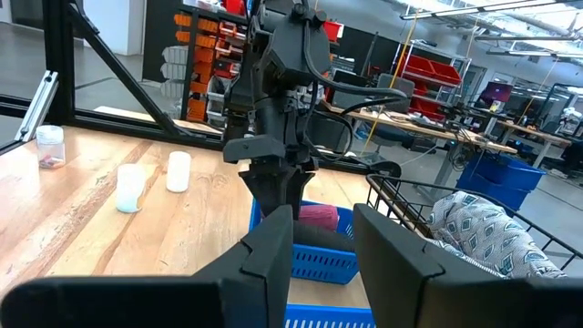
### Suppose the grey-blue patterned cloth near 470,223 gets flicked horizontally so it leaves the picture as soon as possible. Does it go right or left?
Right

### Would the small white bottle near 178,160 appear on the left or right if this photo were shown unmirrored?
Left

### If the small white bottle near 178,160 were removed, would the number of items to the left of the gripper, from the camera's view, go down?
Yes

